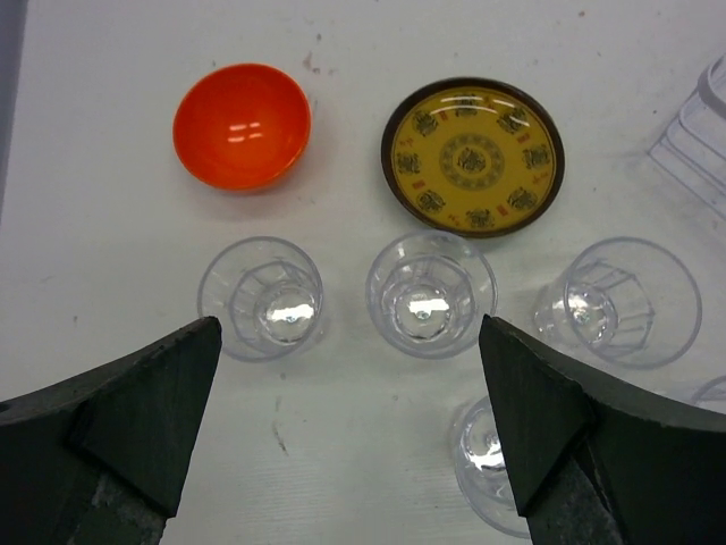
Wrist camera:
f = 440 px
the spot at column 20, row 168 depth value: 419 millimeters
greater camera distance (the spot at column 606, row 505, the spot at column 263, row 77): the spot at column 263, row 77
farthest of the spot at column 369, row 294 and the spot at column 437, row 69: the spot at column 437, row 69
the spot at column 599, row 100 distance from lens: 400 millimeters
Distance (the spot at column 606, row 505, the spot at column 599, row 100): 418 millimeters
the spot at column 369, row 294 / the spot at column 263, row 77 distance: 201 millimeters
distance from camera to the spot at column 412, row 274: 373 millimeters
